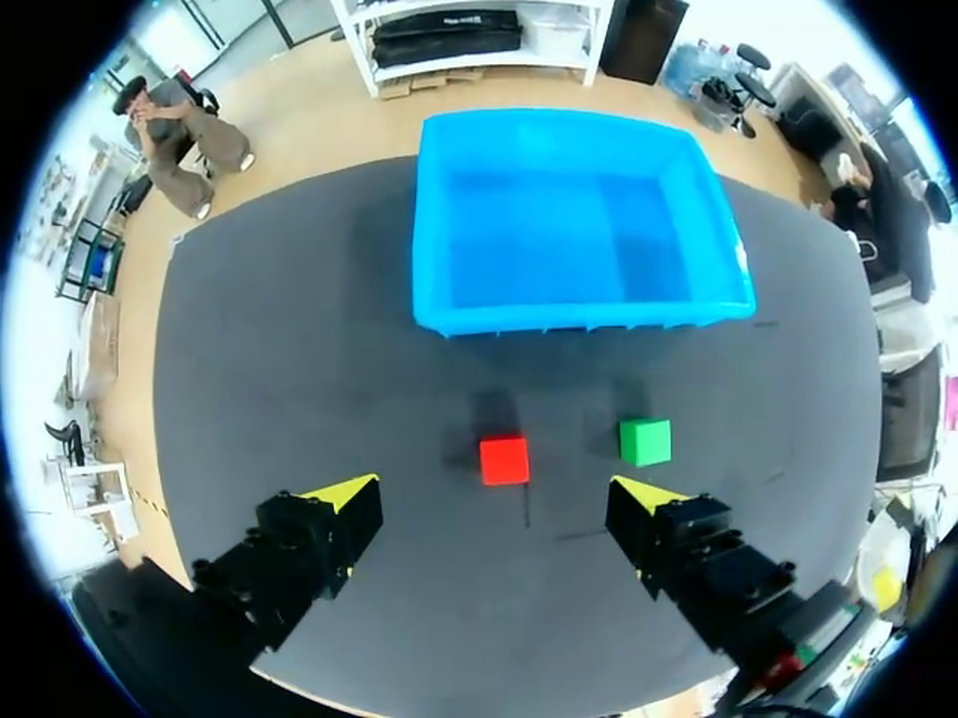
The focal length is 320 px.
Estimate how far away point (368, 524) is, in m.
0.092
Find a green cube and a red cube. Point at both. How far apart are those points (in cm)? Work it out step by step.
Green cube: pixel (644, 440), depth: about 19.4 cm
Red cube: pixel (505, 459), depth: about 19.5 cm
Gap in the image plane: about 9.6 cm
Depth gap = 19.5 - 19.4 = 0.1 cm
Straight-line distance = sqrt(gap in the image plane^2 + depth gap^2) = sqrt(9.6^2 + 0.1^2) = 9.6 cm
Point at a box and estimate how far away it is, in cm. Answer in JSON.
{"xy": [584, 317], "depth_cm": 17.1}
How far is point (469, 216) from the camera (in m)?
0.235
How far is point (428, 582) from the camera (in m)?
0.211
